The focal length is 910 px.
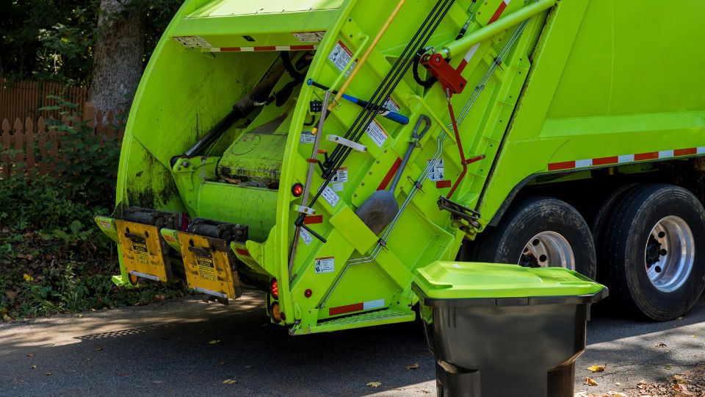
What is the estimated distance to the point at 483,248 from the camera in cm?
597

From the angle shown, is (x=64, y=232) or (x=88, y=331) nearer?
(x=88, y=331)

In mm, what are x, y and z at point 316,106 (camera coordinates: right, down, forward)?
(-206, -518, 5145)

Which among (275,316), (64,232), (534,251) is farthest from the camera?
(64,232)

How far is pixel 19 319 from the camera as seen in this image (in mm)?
7086

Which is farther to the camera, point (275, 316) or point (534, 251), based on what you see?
point (534, 251)

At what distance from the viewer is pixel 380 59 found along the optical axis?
5383mm

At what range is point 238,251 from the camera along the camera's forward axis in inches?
207

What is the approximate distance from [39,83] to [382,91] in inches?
537

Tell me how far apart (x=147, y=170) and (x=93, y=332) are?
1292 mm

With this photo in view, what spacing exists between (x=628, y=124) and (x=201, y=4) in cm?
319

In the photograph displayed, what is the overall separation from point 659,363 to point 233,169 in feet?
10.1

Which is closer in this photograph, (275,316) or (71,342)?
(275,316)

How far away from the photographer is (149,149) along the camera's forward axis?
6.33m

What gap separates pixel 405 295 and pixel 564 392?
1.88m

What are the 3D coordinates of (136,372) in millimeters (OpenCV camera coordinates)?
(-1337, 1074, 5613)

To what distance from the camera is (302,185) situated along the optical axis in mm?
5137

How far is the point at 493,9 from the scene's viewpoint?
579 centimetres

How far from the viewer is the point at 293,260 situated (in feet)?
17.0

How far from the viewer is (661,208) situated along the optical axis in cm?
686

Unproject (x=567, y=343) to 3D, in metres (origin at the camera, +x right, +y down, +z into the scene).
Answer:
(0.88, 0.59, 3.71)

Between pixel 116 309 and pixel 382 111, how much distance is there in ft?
10.7

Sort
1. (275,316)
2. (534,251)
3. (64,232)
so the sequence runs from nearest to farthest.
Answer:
(275,316), (534,251), (64,232)
